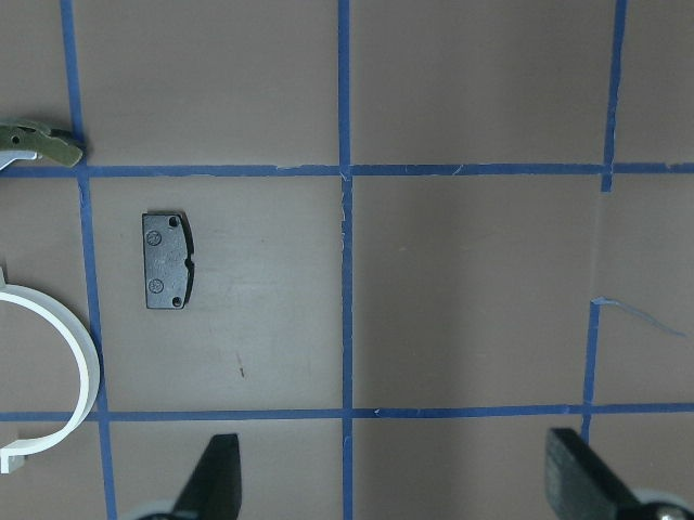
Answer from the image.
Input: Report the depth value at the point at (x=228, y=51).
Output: about 442 millimetres
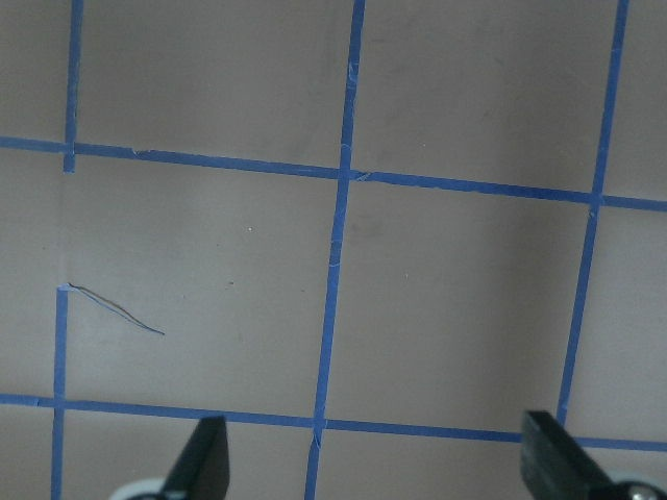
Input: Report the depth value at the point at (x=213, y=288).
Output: about 450 millimetres
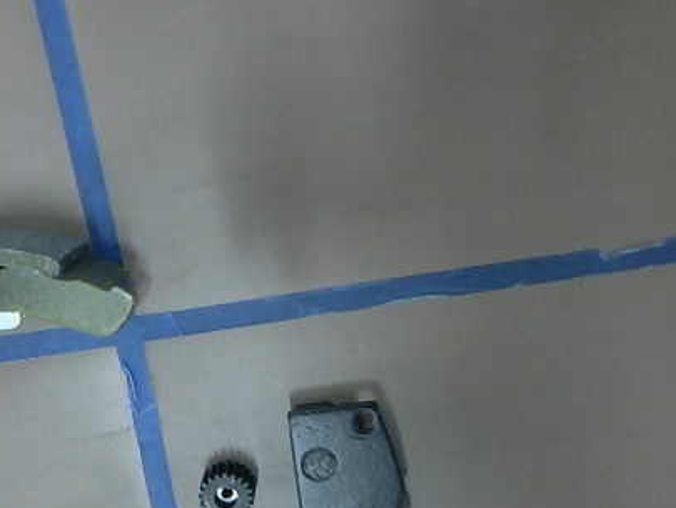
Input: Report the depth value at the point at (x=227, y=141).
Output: about 270 millimetres
